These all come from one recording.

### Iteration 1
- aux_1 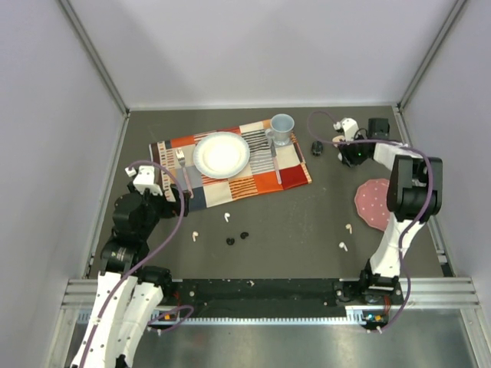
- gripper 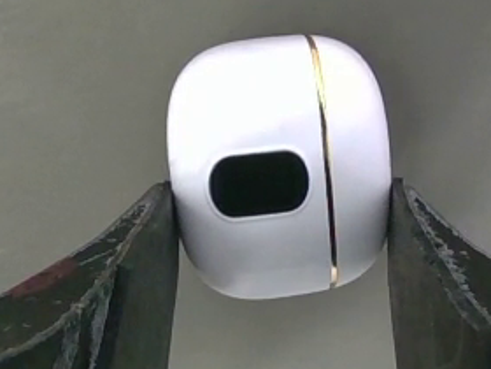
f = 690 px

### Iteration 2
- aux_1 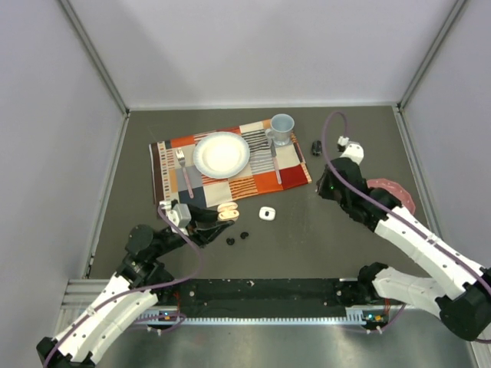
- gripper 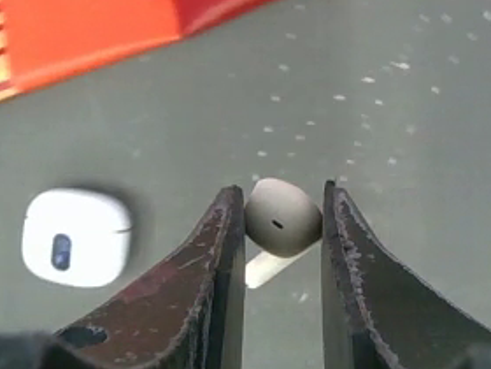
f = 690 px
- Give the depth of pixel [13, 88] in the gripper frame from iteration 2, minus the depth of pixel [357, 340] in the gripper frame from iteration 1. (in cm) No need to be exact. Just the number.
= 18
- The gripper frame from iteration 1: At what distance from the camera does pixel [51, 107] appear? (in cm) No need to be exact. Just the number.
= 15
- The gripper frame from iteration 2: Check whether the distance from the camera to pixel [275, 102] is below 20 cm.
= No
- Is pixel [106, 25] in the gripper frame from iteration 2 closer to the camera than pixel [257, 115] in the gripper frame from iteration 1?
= No
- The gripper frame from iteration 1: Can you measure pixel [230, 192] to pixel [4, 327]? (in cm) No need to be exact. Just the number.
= 6
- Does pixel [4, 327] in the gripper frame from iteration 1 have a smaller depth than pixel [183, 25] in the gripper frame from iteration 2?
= Yes
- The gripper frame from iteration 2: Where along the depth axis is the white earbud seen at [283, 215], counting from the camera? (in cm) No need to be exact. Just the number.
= 14
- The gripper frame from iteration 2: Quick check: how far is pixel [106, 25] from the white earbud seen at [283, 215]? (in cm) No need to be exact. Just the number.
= 23
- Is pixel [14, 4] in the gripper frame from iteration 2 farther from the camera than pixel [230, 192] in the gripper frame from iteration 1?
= Yes
